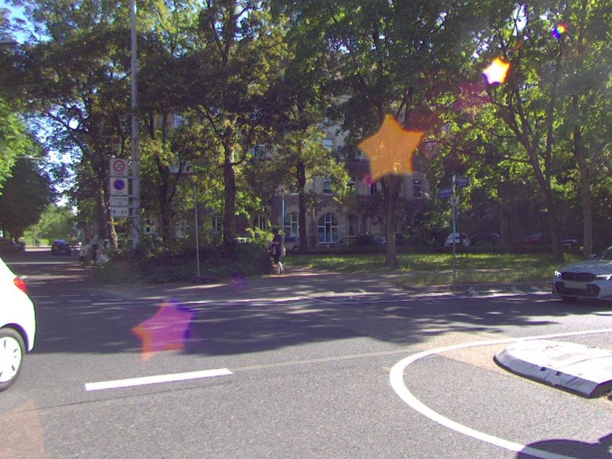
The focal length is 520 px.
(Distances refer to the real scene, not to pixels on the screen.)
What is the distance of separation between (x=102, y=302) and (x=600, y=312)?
9.84 m

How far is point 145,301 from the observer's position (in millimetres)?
11349

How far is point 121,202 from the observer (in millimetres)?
17553

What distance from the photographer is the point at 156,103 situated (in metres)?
17.2

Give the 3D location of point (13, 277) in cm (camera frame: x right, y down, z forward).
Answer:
(-280, 44, 498)

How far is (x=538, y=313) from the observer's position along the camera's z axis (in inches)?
373

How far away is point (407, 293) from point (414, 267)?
7.41 m

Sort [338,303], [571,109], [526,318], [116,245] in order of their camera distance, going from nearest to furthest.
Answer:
1. [526,318]
2. [338,303]
3. [571,109]
4. [116,245]

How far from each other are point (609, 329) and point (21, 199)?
69.1 metres

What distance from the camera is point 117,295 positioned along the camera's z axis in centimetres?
1257

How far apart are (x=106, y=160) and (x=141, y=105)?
7.27 feet

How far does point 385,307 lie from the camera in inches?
407

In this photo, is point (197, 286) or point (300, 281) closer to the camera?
point (197, 286)

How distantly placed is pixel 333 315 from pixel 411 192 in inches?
1925

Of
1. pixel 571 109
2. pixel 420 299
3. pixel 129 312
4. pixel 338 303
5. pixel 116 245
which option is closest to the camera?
pixel 129 312

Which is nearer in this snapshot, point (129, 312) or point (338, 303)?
point (129, 312)

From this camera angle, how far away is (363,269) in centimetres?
1939

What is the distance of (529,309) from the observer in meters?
10.0

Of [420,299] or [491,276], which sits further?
[491,276]

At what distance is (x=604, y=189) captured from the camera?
34994mm

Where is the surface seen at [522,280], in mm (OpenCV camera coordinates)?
(7325, 1668, 17739)

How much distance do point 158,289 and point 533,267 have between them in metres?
13.6

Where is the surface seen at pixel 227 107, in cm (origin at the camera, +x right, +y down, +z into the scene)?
(-262, -392, 1742)
